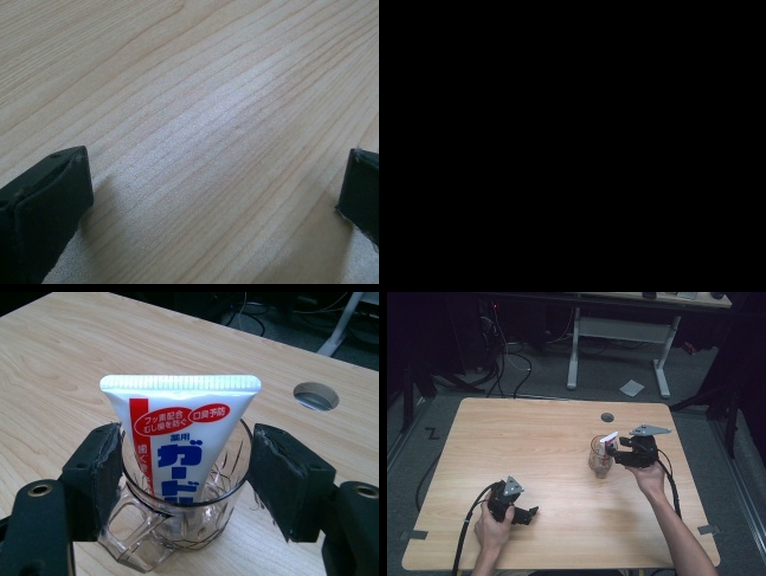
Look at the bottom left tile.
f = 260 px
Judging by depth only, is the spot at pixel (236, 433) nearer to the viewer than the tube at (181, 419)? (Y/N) N
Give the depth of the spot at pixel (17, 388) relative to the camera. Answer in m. 0.327 m
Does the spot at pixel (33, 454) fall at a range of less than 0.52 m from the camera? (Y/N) Y
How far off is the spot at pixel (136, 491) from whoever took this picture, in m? 0.122 m
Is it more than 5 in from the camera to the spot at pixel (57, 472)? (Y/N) Y
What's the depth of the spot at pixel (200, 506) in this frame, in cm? 12.5 cm
